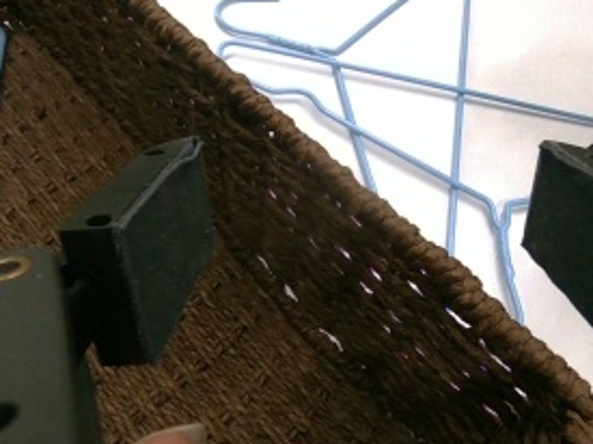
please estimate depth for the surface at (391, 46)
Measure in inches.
approximately 14 in

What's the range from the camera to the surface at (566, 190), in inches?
approximately 4 in

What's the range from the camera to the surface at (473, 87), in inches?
approximately 14 in

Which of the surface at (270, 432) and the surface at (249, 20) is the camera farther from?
the surface at (249, 20)

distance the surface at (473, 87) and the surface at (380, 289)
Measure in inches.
approximately 10 in

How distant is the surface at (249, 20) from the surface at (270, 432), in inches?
approximately 12 in

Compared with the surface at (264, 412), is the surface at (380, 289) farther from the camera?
no

